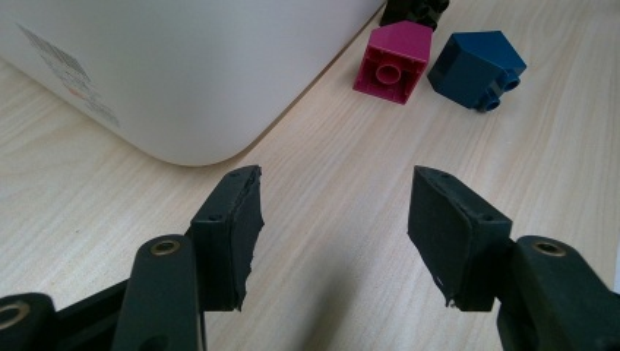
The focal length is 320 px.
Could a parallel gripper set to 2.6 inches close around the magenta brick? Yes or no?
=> yes
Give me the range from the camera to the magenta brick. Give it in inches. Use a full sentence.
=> Relative to the camera, the magenta brick sits at a depth of 6.5 inches.
